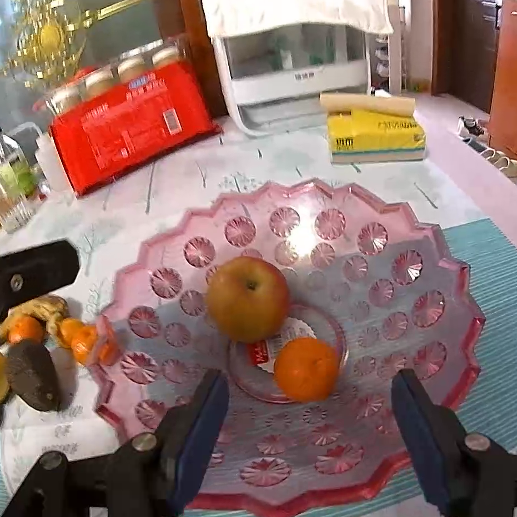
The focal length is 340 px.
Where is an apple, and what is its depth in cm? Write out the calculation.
Position in the image: (247, 298)
Edge pixels: (223, 262), (273, 335)
Apparent size = √((273 − 223)² + (335 − 262)²) = 88 px
Actual size ≈ 6.7 cm
Depth = focal length × actual size ÷ apparent size = 340 × 6.7 ÷ 88 = 25.9 cm
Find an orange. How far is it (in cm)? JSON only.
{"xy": [306, 367], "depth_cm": 21.7}
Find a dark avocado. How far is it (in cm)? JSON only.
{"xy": [33, 376], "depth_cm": 22.1}
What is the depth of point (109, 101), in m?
0.44
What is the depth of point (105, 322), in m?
0.22
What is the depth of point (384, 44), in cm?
243.2
